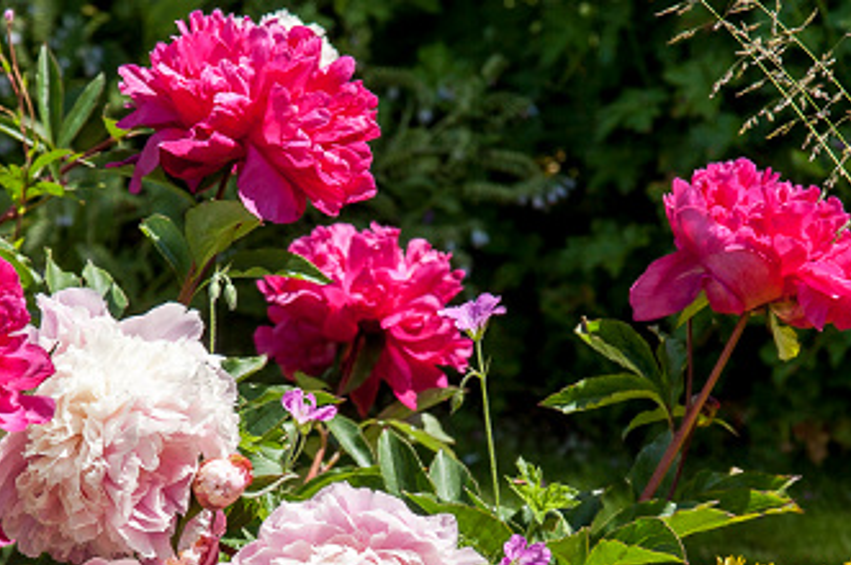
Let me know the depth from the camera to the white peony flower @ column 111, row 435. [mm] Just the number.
1303
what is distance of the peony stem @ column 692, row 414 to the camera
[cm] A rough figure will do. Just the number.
156
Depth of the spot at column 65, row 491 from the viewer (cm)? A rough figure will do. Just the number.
132
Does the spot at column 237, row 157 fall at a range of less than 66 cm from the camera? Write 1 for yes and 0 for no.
0
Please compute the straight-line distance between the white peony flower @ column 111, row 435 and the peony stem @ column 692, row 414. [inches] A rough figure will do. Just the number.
16
